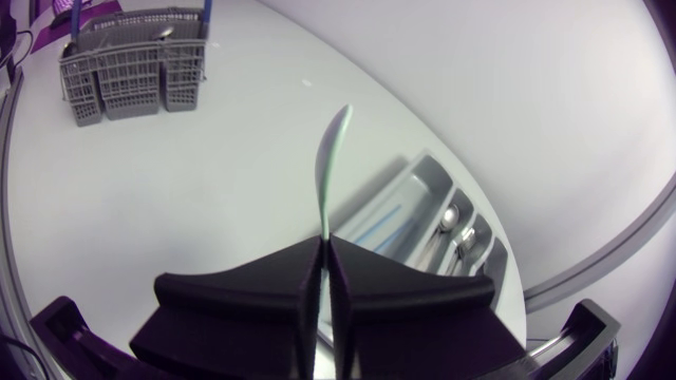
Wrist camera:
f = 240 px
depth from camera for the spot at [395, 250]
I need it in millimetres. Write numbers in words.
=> Three hundred twenty-two millimetres.
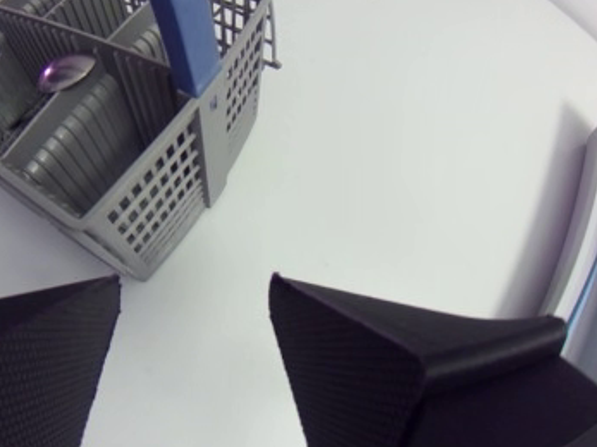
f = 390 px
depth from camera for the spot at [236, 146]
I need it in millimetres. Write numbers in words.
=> Two hundred forty-nine millimetres.
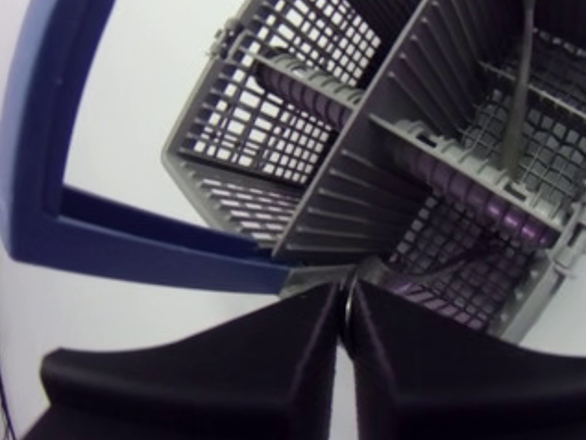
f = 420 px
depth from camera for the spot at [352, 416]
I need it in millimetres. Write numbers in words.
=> Two hundred forty millimetres.
